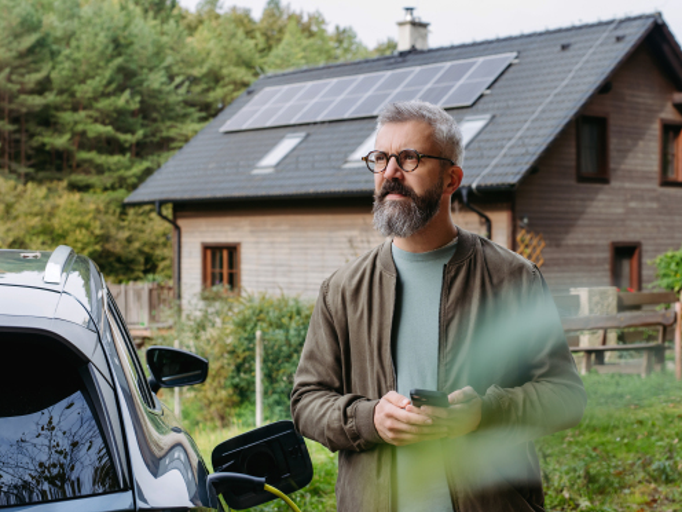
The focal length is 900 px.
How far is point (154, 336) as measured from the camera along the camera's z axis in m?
13.4

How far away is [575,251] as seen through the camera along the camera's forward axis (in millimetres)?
18560

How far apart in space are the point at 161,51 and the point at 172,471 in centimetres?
5075

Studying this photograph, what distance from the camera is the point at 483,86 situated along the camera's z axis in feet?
64.8

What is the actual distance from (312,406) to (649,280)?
18.7 metres

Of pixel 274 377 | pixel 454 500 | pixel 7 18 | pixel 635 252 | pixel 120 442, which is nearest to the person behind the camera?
pixel 120 442

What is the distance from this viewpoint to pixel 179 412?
12224 mm

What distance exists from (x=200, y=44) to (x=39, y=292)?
197 ft

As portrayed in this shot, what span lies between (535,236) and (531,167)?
1757 mm

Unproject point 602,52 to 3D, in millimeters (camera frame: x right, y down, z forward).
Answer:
(5477, -4241, 18616)

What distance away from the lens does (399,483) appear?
2.48m

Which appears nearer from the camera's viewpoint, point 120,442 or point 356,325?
point 120,442

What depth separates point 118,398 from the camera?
212cm

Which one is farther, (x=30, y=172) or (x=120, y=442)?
(x=30, y=172)

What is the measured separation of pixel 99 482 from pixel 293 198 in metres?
19.0

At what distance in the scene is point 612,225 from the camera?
19395mm

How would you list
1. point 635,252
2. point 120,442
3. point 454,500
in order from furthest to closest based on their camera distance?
1. point 635,252
2. point 454,500
3. point 120,442

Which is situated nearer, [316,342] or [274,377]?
[316,342]

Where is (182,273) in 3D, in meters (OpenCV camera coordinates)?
(-4.20, 0.46, 23.81)

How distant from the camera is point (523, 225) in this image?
56.6 ft

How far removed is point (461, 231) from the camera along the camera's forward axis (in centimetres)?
270

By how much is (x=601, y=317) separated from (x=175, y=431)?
983 centimetres

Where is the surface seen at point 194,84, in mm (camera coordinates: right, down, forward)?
(-8849, -10352, 54518)
